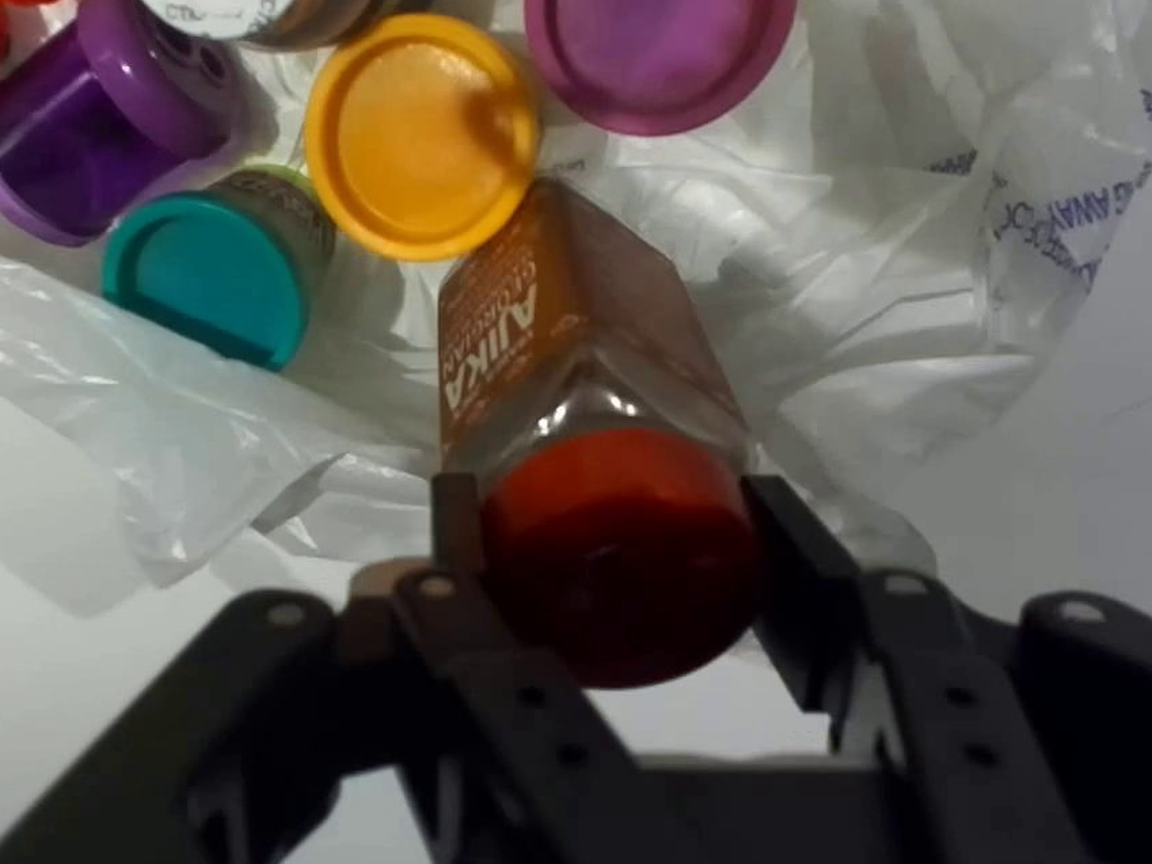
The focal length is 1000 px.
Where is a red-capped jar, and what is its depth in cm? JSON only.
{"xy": [597, 437], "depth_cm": 15.3}
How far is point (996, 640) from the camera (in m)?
0.12
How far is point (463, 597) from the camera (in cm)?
12.3
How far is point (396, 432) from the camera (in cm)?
24.2
